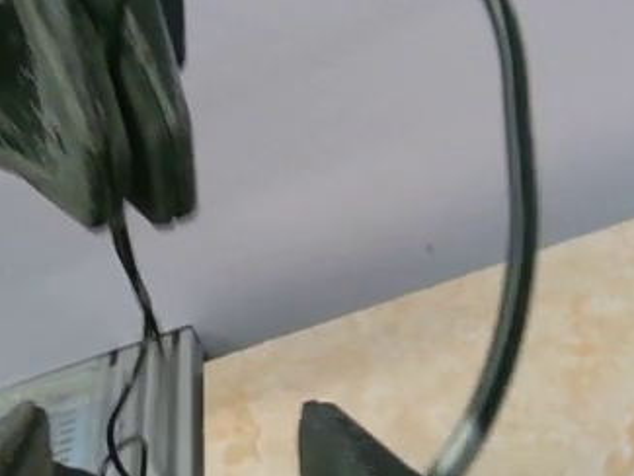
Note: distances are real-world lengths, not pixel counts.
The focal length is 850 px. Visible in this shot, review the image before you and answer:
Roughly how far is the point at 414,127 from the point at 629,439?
0.271m

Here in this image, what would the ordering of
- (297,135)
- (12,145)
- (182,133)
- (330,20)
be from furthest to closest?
1. (297,135)
2. (330,20)
3. (12,145)
4. (182,133)

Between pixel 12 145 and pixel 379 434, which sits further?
pixel 379 434

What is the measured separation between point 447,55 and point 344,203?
135 millimetres

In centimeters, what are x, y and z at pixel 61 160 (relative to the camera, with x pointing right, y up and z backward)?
(-3.1, 0.9, -9.8)

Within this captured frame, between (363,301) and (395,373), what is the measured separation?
0.445ft

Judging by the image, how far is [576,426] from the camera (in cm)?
52.0

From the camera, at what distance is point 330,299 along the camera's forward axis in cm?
72.7

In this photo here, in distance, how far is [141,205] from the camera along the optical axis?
0.318 feet

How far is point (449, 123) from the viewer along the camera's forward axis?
2.149ft

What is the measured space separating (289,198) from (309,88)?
90 mm

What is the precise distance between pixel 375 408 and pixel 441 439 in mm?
56

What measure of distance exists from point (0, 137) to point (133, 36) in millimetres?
35

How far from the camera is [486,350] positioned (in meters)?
0.596

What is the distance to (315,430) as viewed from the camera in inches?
5.15

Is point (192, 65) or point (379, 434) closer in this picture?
point (379, 434)

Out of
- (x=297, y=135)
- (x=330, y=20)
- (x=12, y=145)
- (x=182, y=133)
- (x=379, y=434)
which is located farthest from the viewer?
(x=297, y=135)

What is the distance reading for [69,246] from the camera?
67.0 centimetres

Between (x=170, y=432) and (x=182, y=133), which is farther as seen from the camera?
(x=170, y=432)

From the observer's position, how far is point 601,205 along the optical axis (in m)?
0.709

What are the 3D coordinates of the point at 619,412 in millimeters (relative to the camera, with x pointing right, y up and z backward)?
(177, -104, -520)

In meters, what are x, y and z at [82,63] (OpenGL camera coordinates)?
(-0.027, 0.020, -0.096)

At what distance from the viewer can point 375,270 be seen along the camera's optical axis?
0.717 m
